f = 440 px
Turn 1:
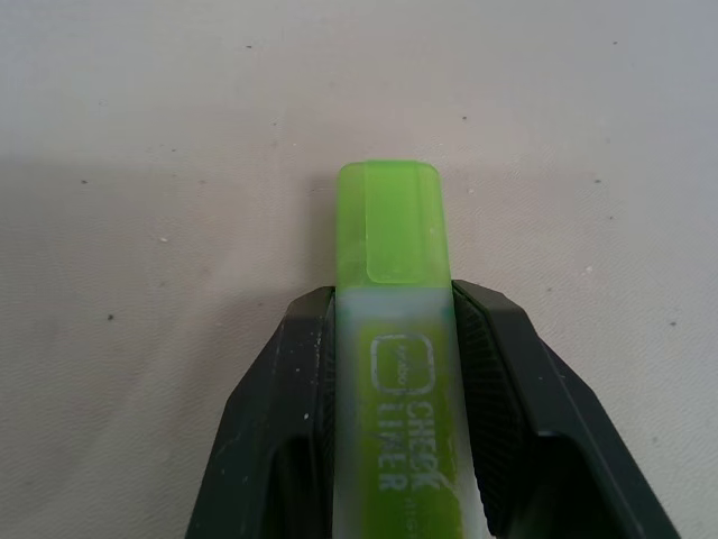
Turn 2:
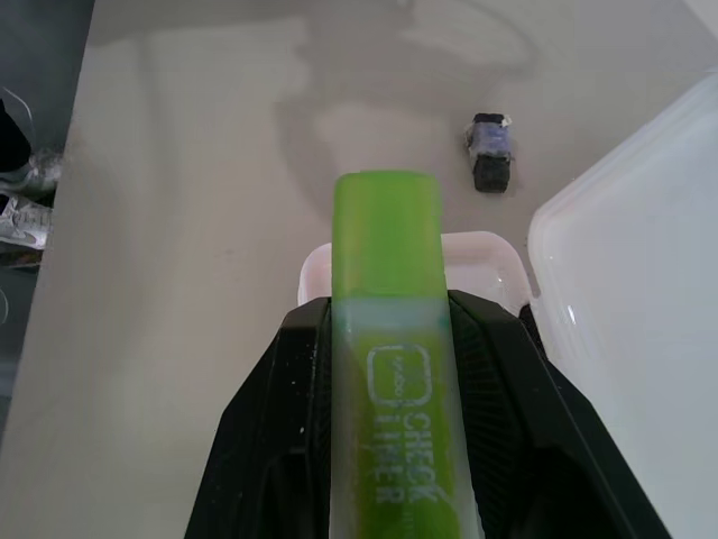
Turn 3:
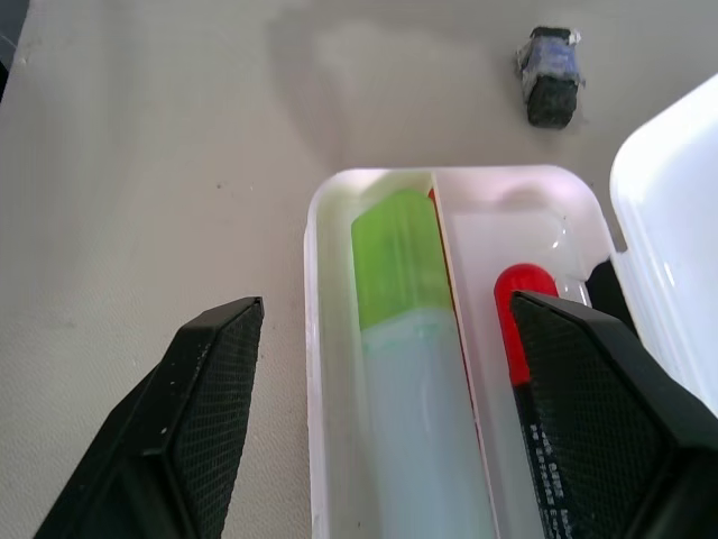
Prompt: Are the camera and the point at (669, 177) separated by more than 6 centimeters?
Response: Yes

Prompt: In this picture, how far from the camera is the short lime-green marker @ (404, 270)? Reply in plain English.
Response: Looks like 12.4 centimeters.

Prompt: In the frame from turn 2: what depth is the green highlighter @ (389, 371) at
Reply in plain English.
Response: Somewhere near 7.9 centimeters.

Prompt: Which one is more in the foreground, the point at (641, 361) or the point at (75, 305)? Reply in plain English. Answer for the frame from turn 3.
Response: The point at (641, 361), I think.

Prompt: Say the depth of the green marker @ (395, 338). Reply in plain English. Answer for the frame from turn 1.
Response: Approximately 8.2 centimeters.

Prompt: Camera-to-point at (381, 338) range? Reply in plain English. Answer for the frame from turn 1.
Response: Maybe 8.2 centimeters.

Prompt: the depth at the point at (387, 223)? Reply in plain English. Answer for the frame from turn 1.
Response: The camera is 9.4 centimeters from the point at (387, 223).

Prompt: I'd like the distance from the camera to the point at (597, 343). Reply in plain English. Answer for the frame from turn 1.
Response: Depth: 10.5 centimeters.

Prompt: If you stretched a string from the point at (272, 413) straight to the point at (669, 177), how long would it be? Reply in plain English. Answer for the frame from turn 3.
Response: That's roughly 12.8 centimeters.

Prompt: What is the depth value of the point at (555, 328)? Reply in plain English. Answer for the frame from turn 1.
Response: Approximately 10.5 centimeters.

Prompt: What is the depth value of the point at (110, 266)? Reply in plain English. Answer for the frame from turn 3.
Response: Its depth is about 13.9 centimeters.

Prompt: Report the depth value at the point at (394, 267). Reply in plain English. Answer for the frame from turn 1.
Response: Its depth is about 8.9 centimeters.

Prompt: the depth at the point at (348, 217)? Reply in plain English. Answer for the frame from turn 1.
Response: Somewhere near 9.5 centimeters.

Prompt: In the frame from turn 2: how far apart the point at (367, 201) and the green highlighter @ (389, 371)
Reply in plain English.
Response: Around 3.9 centimeters.

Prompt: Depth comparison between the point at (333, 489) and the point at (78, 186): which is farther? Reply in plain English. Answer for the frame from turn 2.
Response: The point at (78, 186), I'd say.

